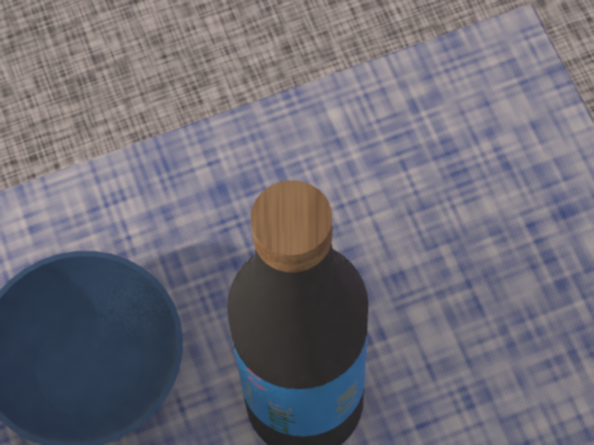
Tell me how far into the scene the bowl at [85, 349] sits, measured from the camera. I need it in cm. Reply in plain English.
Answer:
Around 76.6cm.
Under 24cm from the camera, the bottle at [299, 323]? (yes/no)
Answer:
no
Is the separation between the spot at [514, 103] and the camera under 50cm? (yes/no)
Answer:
no
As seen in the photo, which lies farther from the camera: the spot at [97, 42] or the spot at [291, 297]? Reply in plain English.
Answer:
The spot at [97, 42] is farther.
